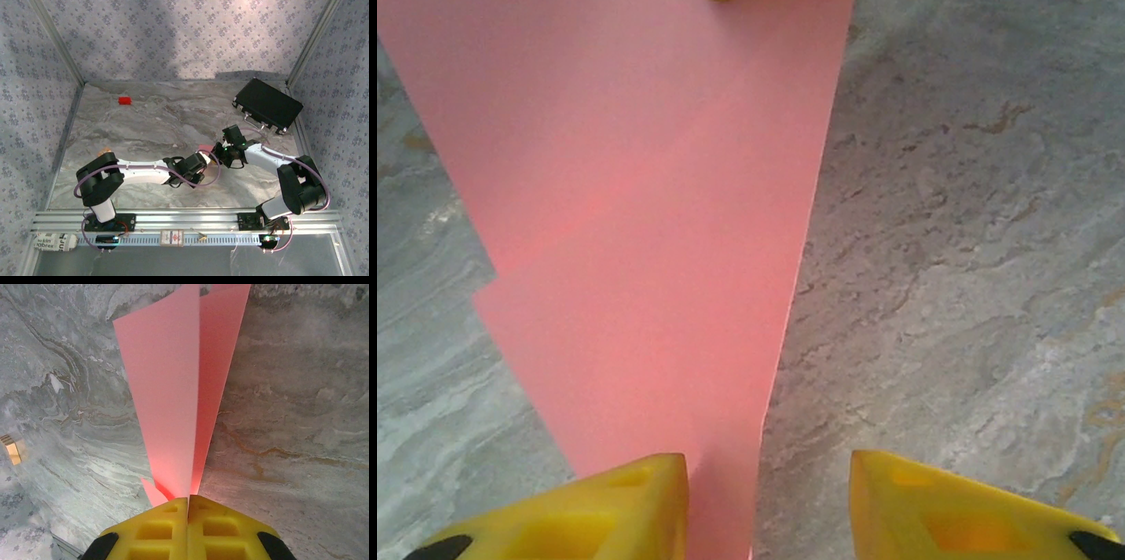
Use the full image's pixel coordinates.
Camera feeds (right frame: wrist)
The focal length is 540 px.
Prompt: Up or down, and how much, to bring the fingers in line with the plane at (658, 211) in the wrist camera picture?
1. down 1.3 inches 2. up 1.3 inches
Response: 2.

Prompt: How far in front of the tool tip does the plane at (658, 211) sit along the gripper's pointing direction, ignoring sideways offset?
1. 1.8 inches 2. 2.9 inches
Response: 1.

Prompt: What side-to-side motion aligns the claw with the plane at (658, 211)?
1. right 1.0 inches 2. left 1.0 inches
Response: 2.

